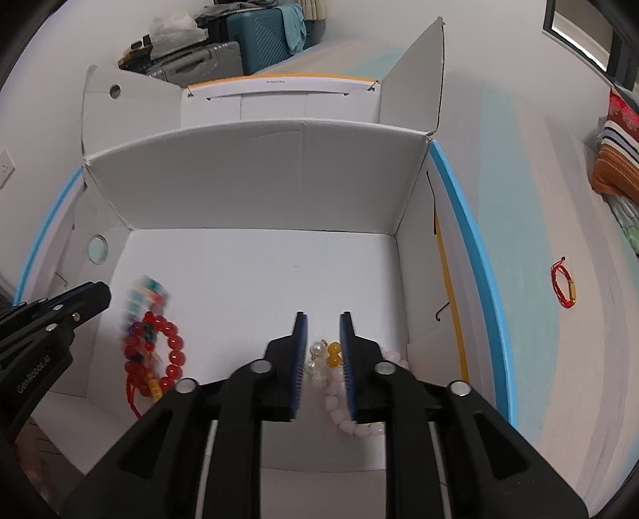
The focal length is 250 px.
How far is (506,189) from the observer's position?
0.330 meters

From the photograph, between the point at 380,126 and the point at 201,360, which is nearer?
the point at 380,126

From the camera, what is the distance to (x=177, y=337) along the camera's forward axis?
0.179 metres

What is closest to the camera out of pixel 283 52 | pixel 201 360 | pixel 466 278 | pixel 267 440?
pixel 466 278

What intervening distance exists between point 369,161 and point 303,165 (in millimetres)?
52

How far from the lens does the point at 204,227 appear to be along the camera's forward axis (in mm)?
248

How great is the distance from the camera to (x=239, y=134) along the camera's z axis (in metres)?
0.158

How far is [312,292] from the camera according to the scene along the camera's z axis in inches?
8.49

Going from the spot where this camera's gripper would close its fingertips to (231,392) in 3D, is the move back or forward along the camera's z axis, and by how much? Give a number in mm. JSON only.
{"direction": "back", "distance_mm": 68}

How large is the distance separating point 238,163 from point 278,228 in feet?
0.285

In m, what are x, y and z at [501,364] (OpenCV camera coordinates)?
(0.072, 0.043, 0.077)

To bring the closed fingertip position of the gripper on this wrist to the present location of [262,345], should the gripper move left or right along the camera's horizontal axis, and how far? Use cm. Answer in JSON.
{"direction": "left", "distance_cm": 5.4}

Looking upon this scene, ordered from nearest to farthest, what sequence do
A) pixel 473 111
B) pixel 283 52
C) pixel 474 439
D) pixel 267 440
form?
1. pixel 474 439
2. pixel 267 440
3. pixel 473 111
4. pixel 283 52

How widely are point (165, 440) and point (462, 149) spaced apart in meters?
0.528

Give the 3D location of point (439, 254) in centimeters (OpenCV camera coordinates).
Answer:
(7.1, -0.4, 14.5)

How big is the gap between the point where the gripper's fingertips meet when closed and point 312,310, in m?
0.079

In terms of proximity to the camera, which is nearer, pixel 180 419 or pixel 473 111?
pixel 180 419

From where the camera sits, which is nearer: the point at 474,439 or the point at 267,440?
the point at 474,439

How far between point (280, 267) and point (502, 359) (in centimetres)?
19.4

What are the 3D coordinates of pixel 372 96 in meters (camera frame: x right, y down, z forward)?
(0.074, -0.265, 0.330)

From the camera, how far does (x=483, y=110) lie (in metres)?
0.535

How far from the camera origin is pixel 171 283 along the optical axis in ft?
0.701

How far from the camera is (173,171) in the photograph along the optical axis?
0.596 ft

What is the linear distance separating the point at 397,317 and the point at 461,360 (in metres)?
0.099

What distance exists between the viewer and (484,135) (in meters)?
0.444

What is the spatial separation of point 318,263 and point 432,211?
0.382 feet

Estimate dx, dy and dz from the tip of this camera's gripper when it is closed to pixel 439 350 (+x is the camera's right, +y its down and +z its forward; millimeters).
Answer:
(69, 19, 5)
